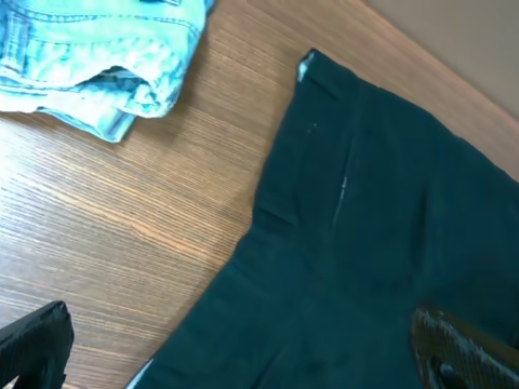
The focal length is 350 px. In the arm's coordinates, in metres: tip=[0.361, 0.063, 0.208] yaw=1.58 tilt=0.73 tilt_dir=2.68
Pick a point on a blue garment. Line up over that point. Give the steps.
Blue garment: at (81, 59)
Where the gripper would land: (142, 276)
Error right in the image: about -0.061 m
Error up in the image: about 0.162 m
Image right, in the arm's axes = (cos(yaw), sin(yaw)) = (cos(1.58), sin(1.58)) = (-0.009, 1.000)
Image up, in the arm's axes = (-sin(yaw), cos(yaw)) = (-1.000, -0.009)
Move = error right * image right + error up * image up = -0.061 * (-0.009, 1.000) + 0.162 * (-1.000, -0.009) = (-0.161, -0.062) m
New position = tip + move = (0.361, 0.063) + (-0.161, -0.062) = (0.200, 0.001) m
Length of the move = sqrt((-0.161)^2 + (-0.062)^2) = 0.173 m
Lined up already (within 0.02 m)? 0.173 >= 0.02, so no
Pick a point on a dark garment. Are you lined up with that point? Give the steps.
Dark garment: at (398, 226)
Where the gripper would land: (142, 276)
Error right in the image: about 0.289 m
Error up in the image: about 0.056 m
Image right, in the arm's axes = (cos(yaw), sin(yaw)) = (cos(1.58), sin(1.58)) = (-0.009, 1.000)
Image up, in the arm's axes = (-sin(yaw), cos(yaw)) = (-1.000, -0.009)
Move = error right * image right + error up * image up = 0.289 * (-0.009, 1.000) + 0.056 * (-1.000, -0.009) = (-0.059, 0.288) m
New position = tip + move = (0.361, 0.063) + (-0.059, 0.288) = (0.302, 0.351) m
Length of the move = sqrt((-0.059)^2 + 0.288^2) = 0.294 m
Lined up (within 0.02 m)? 0.294 >= 0.02, so no
